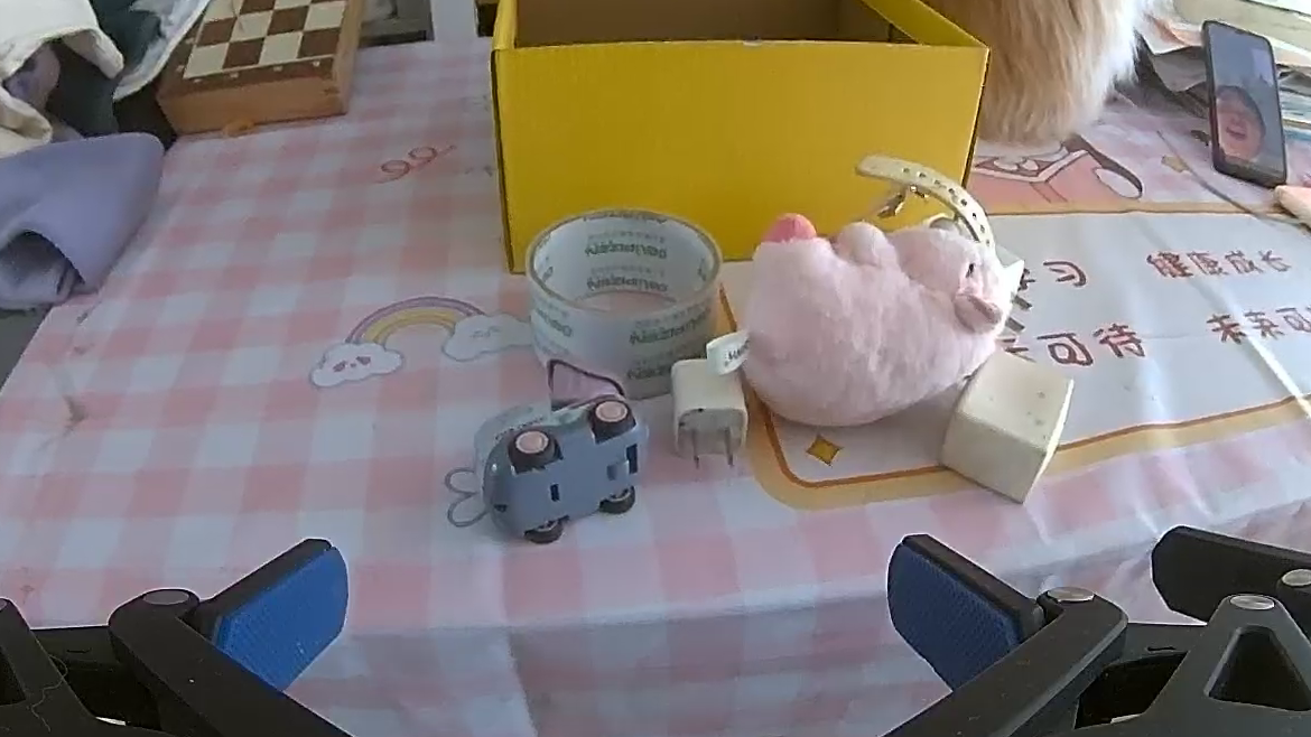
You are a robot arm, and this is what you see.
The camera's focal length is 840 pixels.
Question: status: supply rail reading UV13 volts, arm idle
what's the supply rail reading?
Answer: UV13 volts

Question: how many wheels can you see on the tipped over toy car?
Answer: four

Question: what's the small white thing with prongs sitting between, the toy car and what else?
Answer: the pink plush pig

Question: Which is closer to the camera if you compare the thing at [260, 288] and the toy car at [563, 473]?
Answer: The toy car.

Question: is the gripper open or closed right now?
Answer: it's open

